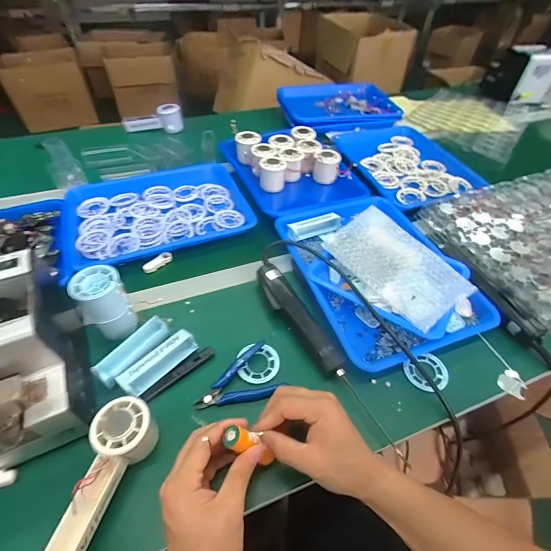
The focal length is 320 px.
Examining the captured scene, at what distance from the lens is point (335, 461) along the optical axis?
31.2 centimetres

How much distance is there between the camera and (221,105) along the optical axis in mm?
1768

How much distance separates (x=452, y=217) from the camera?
0.623m

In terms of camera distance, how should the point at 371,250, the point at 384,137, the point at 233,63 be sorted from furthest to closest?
the point at 233,63 > the point at 384,137 > the point at 371,250

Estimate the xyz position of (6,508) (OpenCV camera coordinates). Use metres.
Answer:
(-0.280, 0.243, 0.335)

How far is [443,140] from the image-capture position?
877 mm

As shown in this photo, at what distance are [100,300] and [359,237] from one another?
0.399 metres

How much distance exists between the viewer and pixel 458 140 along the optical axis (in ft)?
2.737

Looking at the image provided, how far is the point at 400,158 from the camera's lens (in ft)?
2.674

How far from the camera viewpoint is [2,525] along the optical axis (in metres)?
0.327

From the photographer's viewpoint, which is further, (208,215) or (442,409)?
(208,215)

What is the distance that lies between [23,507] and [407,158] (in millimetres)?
936

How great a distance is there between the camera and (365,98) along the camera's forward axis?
100.9cm

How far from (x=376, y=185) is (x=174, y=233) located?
17.91 inches

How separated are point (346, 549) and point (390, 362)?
1.205 ft

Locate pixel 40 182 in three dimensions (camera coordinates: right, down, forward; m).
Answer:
(-0.699, -0.276, 0.958)

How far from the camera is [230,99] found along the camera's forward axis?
1.702 metres

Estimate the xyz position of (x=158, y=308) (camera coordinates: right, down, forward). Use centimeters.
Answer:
(-18.0, 5.2, 49.7)

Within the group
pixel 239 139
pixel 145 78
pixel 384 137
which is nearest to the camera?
pixel 239 139

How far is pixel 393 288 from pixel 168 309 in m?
0.347

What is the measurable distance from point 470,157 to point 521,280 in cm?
46.5

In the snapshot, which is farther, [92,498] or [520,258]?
[520,258]

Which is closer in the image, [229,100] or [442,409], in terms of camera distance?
[442,409]
